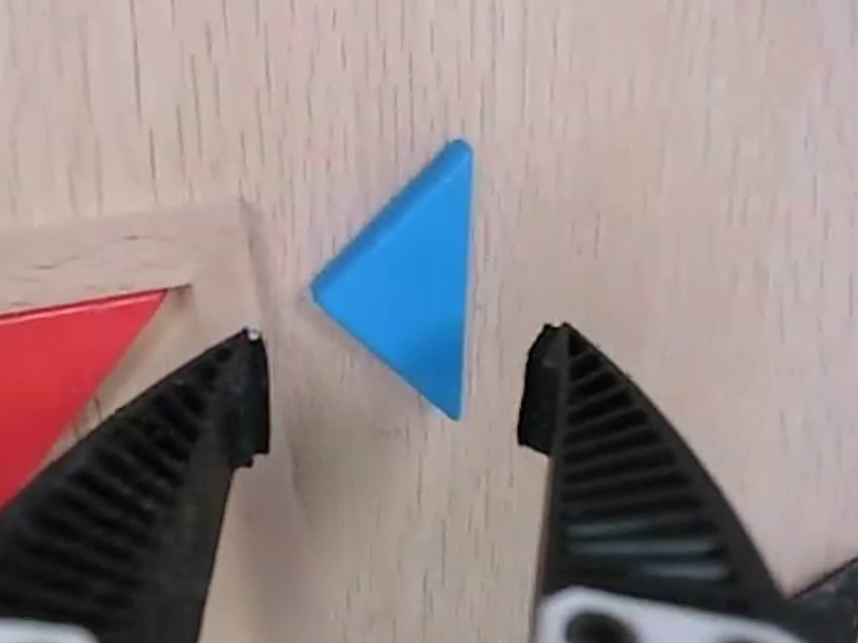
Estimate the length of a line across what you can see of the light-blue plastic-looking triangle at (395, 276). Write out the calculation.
Actual size ≈ 2.5 cm
Opposite edges: (321, 273), (465, 279)
Apparent size = sqrt((465 - 321)^2 + (279 - 273)^2) = 144 px
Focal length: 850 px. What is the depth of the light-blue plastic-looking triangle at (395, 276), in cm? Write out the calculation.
Depth = focal length * actual size / apparent size = 850 * 2.5 / 144 = 14.8 cm
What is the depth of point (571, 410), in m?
0.108
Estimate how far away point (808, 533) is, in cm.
18.3
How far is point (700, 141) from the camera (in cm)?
15.2
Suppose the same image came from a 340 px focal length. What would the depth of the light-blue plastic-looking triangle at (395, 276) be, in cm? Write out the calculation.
Depth = focal length * actual size / apparent size = 340 * 2.5 / 144 = 5.9 cm
